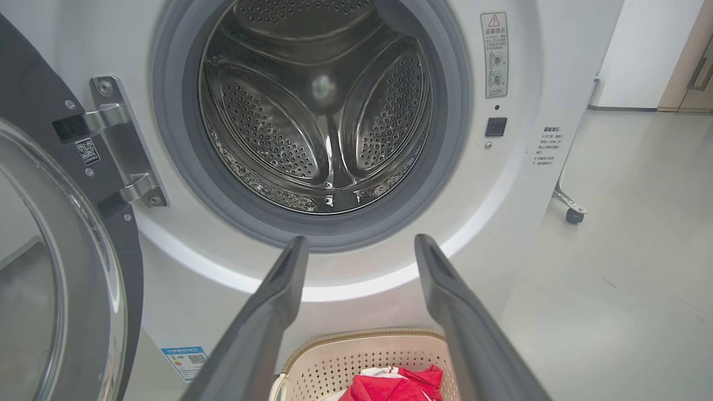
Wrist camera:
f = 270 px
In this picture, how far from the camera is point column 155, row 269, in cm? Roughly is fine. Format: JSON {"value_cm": 37}
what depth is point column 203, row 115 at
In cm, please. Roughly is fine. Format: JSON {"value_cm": 32}
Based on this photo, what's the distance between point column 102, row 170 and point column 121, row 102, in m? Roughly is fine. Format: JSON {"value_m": 0.07}
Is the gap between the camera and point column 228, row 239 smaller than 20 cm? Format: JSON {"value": false}
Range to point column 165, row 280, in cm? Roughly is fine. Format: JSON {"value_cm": 38}
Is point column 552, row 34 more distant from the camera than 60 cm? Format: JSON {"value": false}
